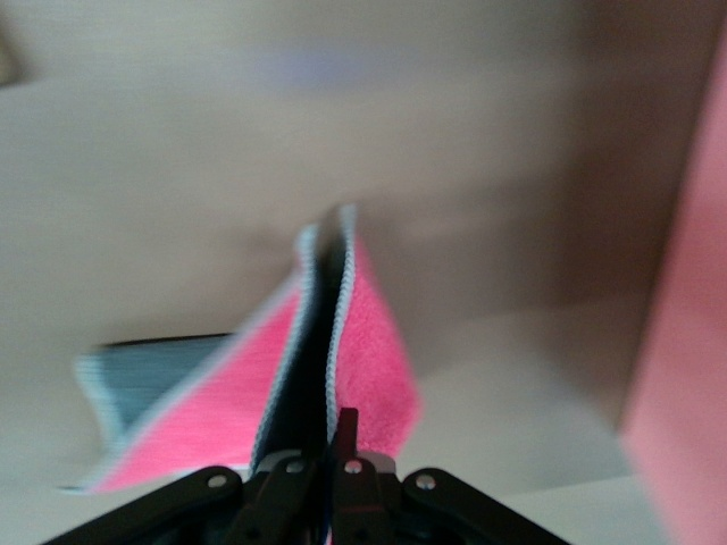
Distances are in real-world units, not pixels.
1. Judging from the image, how far is point (290, 202) from point (474, 436)?
19.2 cm
2. Could you check if point (290, 202) is closer to the camera than 13 cm? (Y/N)
N
3. depth check: point (65, 407) beyond point (474, 436)? (Y/N)
N
4. Work out how far point (628, 170) is from point (684, 351).
9.5 cm
5. In this picture, how far from the camera is point (628, 170)?
18.8 cm
6. What is the distance between the camera and point (474, 434)?
27.8 cm
7. how far between point (474, 434) and point (663, 384)
11.0 cm
8. What's the camera depth reading for point (684, 351)?
21.1 cm
